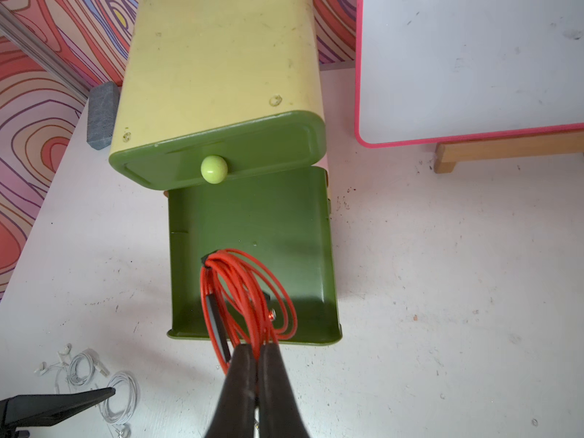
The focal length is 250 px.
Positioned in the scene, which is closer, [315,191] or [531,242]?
[315,191]

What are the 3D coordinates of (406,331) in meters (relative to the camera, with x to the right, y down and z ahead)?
(0.138, 0.130, 0.324)

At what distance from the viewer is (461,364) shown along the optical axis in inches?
12.03

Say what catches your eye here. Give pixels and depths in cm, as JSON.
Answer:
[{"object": "yellow-green cabinet", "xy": [218, 69], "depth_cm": 20.4}]

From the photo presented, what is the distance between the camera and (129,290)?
0.412 m

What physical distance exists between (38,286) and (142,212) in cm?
27.7

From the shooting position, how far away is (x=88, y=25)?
0.478 m

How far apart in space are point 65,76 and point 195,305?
2.305ft

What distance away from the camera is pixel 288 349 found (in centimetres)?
34.0

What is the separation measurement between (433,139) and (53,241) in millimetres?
739

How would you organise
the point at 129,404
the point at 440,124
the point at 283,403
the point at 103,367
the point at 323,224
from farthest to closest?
the point at 103,367 > the point at 129,404 > the point at 440,124 > the point at 323,224 > the point at 283,403

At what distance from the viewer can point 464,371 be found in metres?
0.303

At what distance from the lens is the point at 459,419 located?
0.956 feet

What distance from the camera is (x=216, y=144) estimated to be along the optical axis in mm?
201

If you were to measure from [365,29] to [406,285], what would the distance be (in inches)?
11.13

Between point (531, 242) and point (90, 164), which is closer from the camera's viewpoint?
point (531, 242)

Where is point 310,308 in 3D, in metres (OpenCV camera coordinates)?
(0.020, 0.101, 0.302)

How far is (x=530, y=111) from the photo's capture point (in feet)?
1.007
